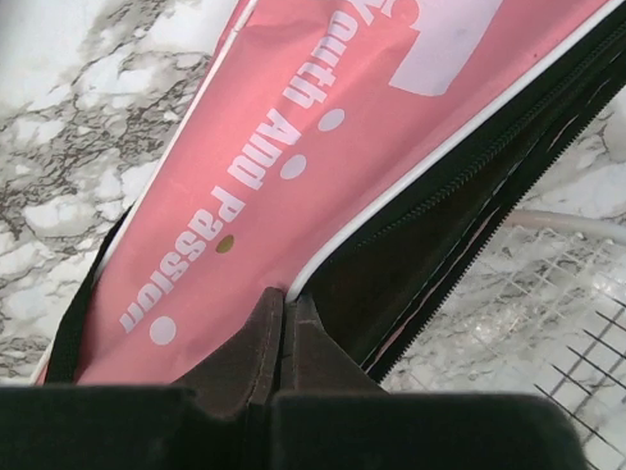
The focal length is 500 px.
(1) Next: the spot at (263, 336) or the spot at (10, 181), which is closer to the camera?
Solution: spot at (263, 336)
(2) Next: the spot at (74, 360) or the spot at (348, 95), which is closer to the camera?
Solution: spot at (348, 95)
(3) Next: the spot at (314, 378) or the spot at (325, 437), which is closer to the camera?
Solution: spot at (325, 437)
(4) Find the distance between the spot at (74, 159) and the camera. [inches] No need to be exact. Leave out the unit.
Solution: 11
